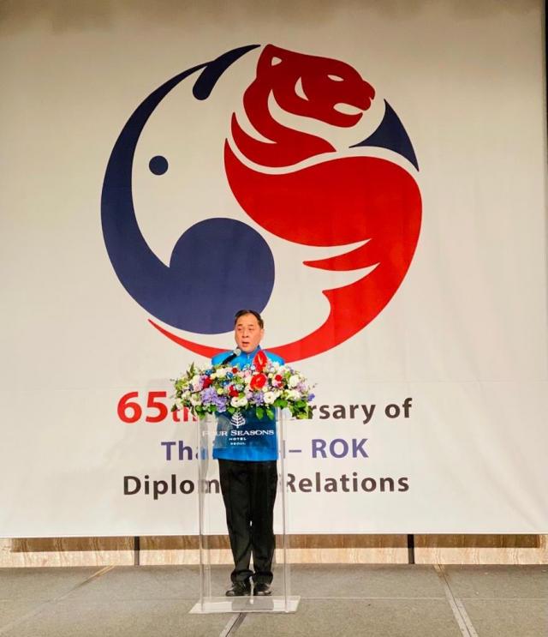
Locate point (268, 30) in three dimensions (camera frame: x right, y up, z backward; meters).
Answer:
(-0.04, 1.97, -5.42)

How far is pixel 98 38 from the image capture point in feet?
18.1

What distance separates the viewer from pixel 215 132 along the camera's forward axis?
17.6 ft

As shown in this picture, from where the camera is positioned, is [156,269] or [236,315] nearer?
[236,315]

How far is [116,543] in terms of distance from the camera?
5.35m

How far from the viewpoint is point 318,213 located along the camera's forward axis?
523cm

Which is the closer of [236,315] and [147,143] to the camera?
[236,315]

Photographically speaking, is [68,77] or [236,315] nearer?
[236,315]

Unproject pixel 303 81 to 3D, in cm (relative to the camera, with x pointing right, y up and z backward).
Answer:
(20, 160, -535)

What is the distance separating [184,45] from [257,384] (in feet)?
8.94

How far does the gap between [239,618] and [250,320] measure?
1.56 meters

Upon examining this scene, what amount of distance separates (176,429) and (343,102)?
2438 mm

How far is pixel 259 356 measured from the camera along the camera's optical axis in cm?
408

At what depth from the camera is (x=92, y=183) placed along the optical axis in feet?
17.7

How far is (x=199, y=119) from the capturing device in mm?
5383

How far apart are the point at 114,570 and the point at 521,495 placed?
104 inches

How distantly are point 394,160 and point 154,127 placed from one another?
164 cm

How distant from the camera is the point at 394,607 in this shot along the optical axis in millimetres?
4020

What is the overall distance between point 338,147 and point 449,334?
4.73ft

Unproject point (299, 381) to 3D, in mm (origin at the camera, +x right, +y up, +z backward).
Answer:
(129, -325, -4055)

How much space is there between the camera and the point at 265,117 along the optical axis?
5348mm
